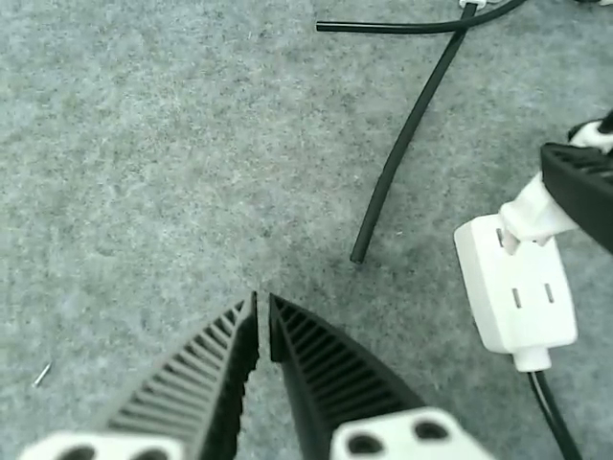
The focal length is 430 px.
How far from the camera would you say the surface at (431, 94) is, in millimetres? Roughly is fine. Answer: 192
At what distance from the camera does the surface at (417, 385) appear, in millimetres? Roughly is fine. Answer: 162
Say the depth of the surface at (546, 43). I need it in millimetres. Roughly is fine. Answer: 200
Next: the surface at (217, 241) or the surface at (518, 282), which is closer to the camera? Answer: surface at (518, 282)
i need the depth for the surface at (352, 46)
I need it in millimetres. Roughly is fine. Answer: 203
